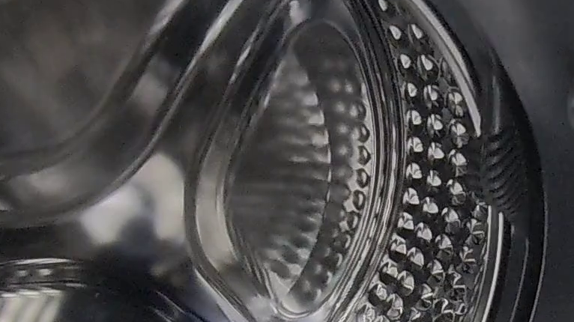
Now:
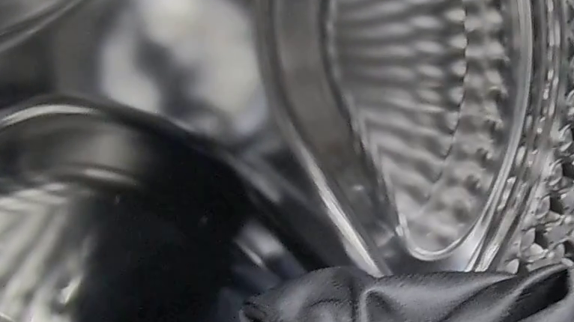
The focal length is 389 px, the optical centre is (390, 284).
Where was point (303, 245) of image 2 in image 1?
[210, 318]
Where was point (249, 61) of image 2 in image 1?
[180, 222]
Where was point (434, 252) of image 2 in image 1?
[299, 315]
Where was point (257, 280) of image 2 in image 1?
out of view
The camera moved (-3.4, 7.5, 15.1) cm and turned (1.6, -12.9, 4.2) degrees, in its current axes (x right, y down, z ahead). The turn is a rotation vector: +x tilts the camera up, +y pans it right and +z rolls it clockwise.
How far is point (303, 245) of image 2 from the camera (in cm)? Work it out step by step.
In image 1: (210, 318)
Lens distortion: too large to triangulate
Estimated depth: about 22.9 cm
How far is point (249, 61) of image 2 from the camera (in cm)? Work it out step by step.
In image 1: (180, 222)
Lens distortion: too large to triangulate
Estimated depth: about 16.3 cm
